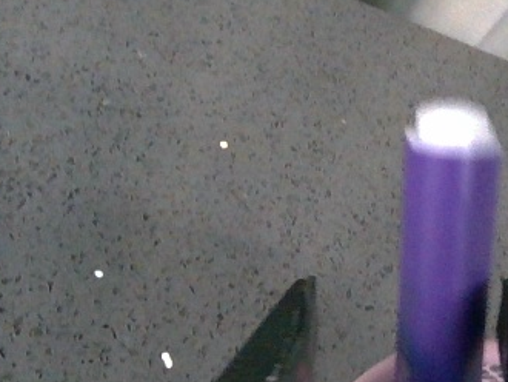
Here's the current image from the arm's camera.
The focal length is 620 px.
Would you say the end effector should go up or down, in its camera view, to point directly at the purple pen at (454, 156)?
up
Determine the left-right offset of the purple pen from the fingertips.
right: 0.7 cm
